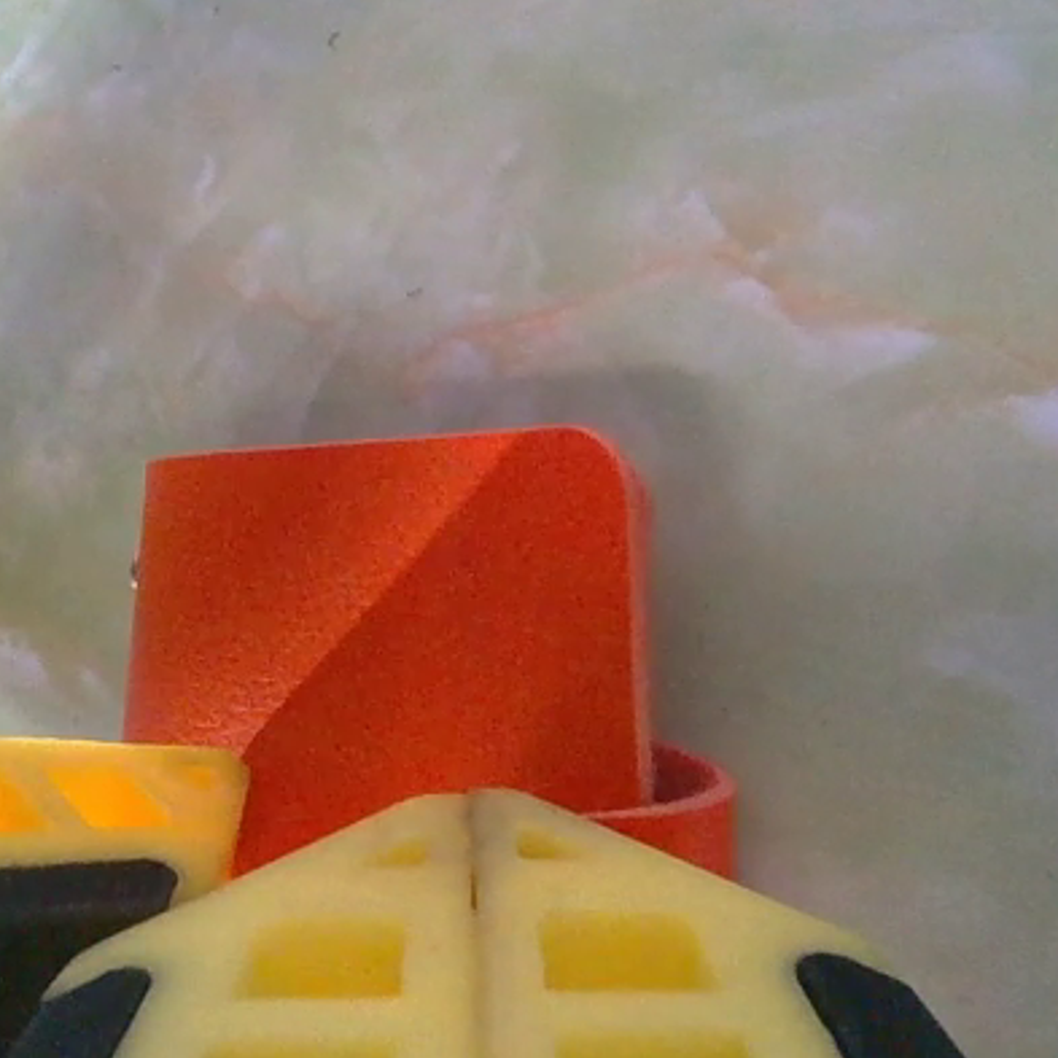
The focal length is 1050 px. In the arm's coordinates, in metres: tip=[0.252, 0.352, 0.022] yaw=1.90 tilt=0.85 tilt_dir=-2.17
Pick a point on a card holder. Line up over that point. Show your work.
Card holder: at (394, 615)
Where the gripper would land: (579, 823)
Offset right in the image: about -0.014 m
Offset up in the image: about 0.022 m
Image right, in the arm's axes = (cos(yaw), sin(yaw)) = (cos(1.90), sin(1.90)) = (-0.323, 0.946)
Image up, in the arm's axes = (-sin(yaw), cos(yaw)) = (-0.946, -0.323)
Move = offset right * image right + offset up * image up = -0.014 * (-0.323, 0.946) + 0.022 * (-0.946, -0.323) = (-0.016, -0.020) m
Target = tip + move = (0.252, 0.352) + (-0.016, -0.020) = (0.236, 0.332) m
Length of the move = sqrt((-0.016)^2 + (-0.020)^2) = 0.026 m
Already lined up (within 0.02 m)? 0.026 >= 0.02, so no
